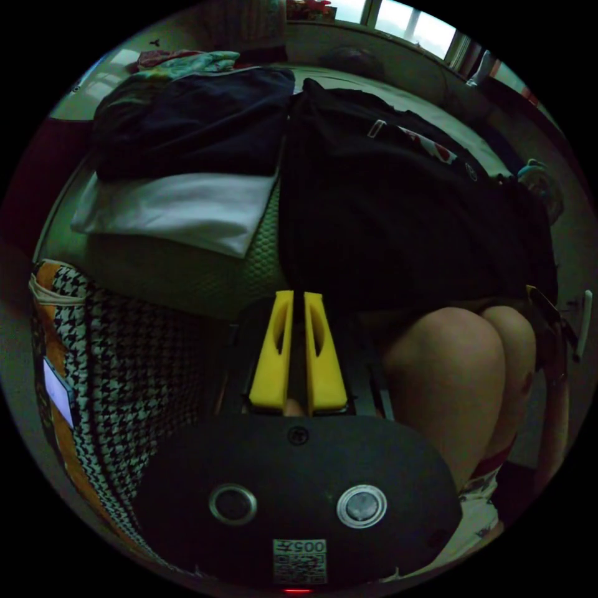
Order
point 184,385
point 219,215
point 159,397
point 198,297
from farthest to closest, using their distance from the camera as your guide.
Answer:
point 184,385, point 159,397, point 198,297, point 219,215

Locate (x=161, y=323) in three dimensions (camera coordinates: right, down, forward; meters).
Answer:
(-0.429, 0.059, 0.429)

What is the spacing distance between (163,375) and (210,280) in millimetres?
471

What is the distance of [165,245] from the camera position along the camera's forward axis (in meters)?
0.204

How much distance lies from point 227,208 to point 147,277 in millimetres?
180

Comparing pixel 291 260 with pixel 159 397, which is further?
pixel 159 397

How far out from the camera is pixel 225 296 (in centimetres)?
25.0

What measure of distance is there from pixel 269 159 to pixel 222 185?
0.086 metres

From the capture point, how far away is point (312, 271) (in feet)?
0.748

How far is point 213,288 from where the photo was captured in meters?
0.241

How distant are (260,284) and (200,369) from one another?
2.119ft

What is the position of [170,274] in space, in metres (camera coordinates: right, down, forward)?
(-0.208, -0.047, 0.227)

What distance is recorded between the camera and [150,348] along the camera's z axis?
0.397 meters

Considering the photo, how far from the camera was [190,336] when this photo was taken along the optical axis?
0.575m

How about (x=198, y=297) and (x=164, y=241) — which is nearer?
(x=164, y=241)

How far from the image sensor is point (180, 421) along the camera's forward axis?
1.713 feet

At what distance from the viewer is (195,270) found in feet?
0.745

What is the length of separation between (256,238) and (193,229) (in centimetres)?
8.6

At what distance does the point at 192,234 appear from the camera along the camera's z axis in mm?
194

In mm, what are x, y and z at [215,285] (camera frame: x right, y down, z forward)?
(-129, -28, 239)

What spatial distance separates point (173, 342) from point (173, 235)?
0.448 meters

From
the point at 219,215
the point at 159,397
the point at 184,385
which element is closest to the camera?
the point at 219,215
